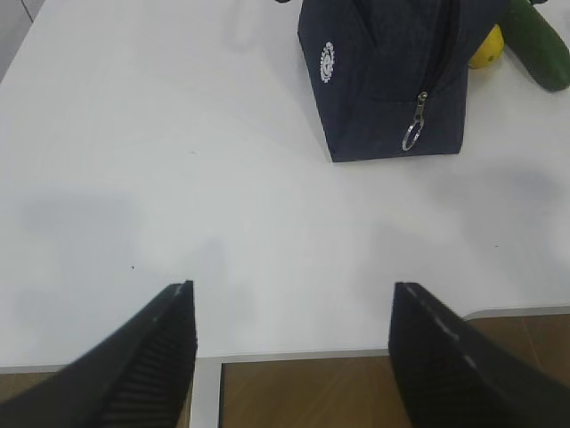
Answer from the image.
Distance-wise, which is closer to the fingertips: the bag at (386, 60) or the lemon? bag
